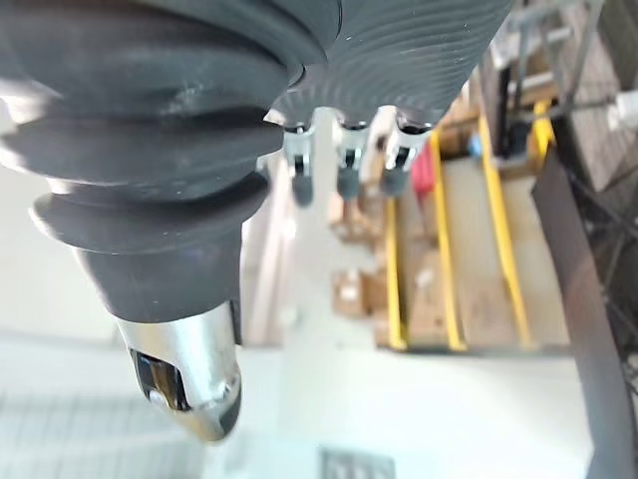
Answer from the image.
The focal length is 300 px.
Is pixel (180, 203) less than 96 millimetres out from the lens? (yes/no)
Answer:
yes
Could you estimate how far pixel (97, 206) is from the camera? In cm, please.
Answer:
6.0 centimetres, roughly.
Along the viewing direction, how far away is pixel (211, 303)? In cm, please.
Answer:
The camera is 16.2 centimetres from pixel (211, 303).
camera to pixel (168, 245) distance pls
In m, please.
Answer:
Close to 0.065 metres.
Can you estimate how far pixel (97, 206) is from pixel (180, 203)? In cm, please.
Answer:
I'd say 1.5 centimetres.
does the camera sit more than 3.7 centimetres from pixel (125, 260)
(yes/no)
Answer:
yes
